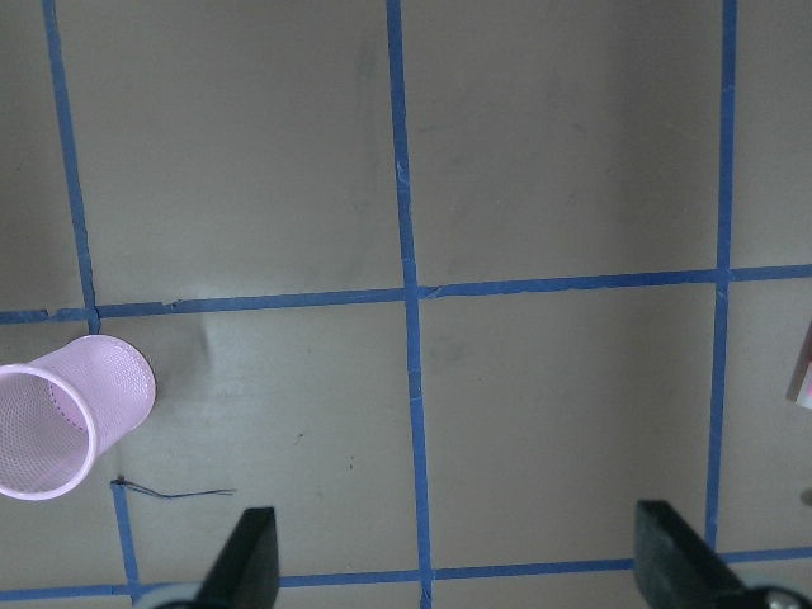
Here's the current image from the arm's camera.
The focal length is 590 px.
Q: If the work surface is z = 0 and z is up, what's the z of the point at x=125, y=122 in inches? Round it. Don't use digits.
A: Zero inches
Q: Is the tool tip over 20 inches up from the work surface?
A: No
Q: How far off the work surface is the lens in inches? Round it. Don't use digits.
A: Seventeen inches
